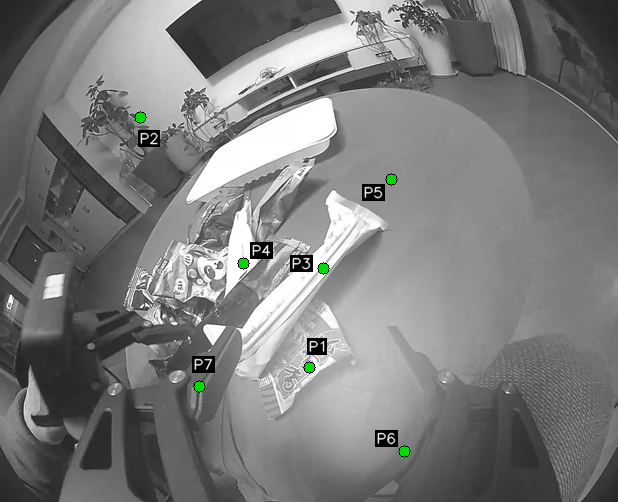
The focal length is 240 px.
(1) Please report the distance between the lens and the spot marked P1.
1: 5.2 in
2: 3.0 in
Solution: 1
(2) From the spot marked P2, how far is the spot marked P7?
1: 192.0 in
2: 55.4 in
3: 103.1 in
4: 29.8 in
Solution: 3
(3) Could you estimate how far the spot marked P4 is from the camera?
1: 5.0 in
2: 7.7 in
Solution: 2
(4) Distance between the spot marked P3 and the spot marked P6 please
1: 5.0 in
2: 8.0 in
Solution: 1
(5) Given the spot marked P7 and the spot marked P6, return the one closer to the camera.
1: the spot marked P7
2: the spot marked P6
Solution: 1
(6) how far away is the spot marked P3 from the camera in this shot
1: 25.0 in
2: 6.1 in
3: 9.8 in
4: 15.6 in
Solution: 2
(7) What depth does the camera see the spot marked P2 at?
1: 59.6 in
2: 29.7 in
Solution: 1
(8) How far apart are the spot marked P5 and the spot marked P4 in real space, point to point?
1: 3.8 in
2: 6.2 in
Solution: 2
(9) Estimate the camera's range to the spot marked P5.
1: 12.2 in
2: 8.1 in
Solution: 2
